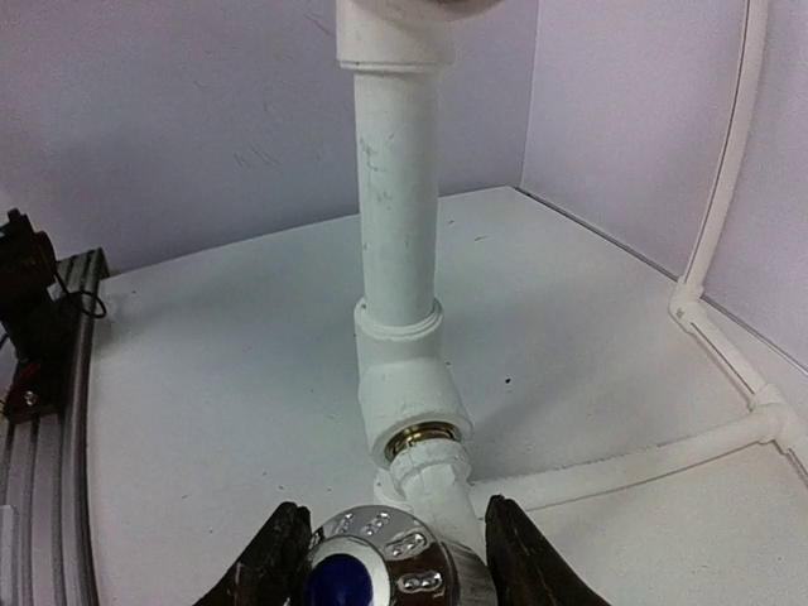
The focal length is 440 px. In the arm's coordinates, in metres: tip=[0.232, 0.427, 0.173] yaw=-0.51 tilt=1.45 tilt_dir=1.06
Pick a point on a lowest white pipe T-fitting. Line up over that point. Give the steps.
Lowest white pipe T-fitting: at (407, 398)
Going straight down, the gripper lands: below the image
Error right in the image: about 0.003 m
Error up in the image: about 0.054 m
Image right, in the arm's axes = (cos(yaw), sin(yaw)) = (cos(-0.51), sin(-0.51)) = (0.873, -0.488)
Image up, in the arm's axes = (-sin(yaw), cos(yaw)) = (0.488, 0.873)
Move = error right * image right + error up * image up = 0.003 * (0.873, -0.488) + 0.054 * (0.488, 0.873) = (0.029, 0.046) m
New position = tip + move = (0.232, 0.427) + (0.029, 0.046) = (0.261, 0.473) m
Length of the move = sqrt(0.029^2 + 0.046^2) = 0.054 m
Lined up before moving (within 0.02 m)? 0.054 >= 0.02, so no
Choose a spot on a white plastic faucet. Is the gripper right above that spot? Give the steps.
White plastic faucet: at (379, 571)
Going straight down, the gripper lands: below the image
Error right in the image: about -0.005 m
Error up in the image: about -0.020 m (measured in the arm's xy plane; from this camera angle, the point appears above the landing spot)
Image right, in the arm's axes = (cos(yaw), sin(yaw)) = (cos(-0.51), sin(-0.51)) = (0.873, -0.488)
Image up, in the arm's axes = (-sin(yaw), cos(yaw)) = (0.488, 0.873)
Move = error right * image right + error up * image up = -0.005 * (0.873, -0.488) + (-0.020) * (0.488, 0.873) = (-0.014, -0.015) m
New position = tip + move = (0.232, 0.427) + (-0.014, -0.015) = (0.218, 0.412) m
Length of the move = sqrt((-0.014)^2 + (-0.015)^2) = 0.021 m
Lined up (within 0.02 m)? 0.021 >= 0.02, so no
